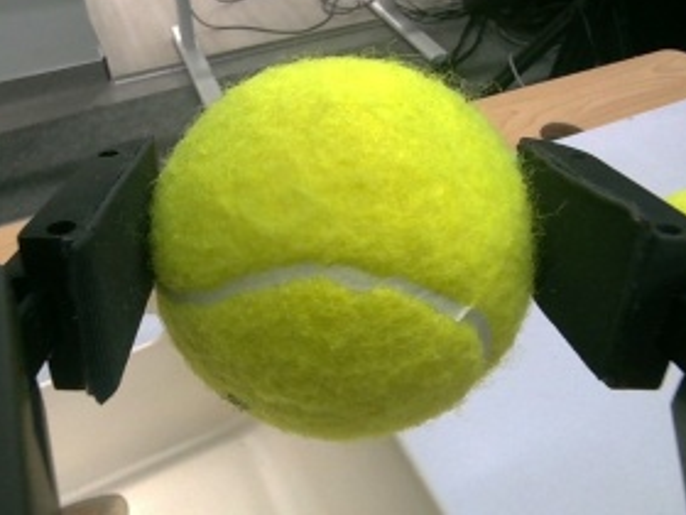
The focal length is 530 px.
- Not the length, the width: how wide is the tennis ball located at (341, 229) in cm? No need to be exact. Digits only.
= 7
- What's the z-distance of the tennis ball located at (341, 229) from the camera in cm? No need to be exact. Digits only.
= 8
